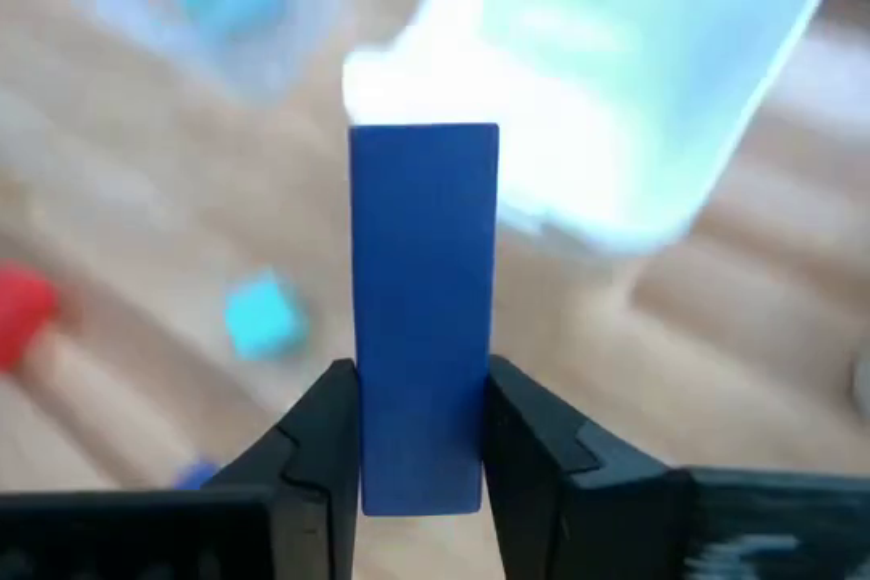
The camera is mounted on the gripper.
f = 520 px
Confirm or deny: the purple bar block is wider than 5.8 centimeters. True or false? false
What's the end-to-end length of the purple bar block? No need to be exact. That's around 7 centimeters.
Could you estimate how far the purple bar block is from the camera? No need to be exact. Roughly 9 centimeters from the viewpoint.
